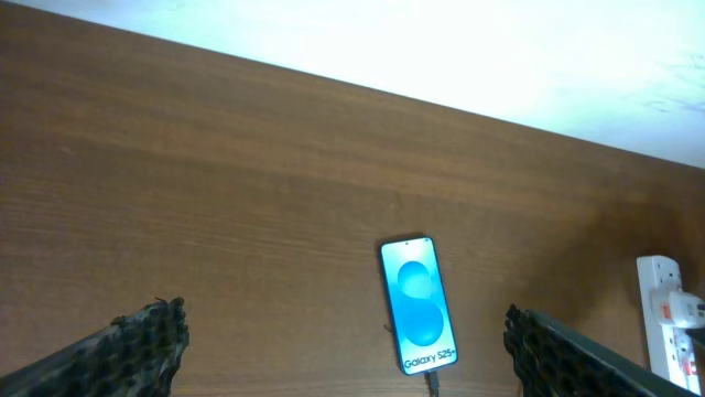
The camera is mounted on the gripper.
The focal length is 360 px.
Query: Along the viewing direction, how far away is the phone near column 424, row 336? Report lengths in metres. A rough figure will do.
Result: 0.44m
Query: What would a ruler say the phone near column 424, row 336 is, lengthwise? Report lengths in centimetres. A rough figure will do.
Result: 16cm
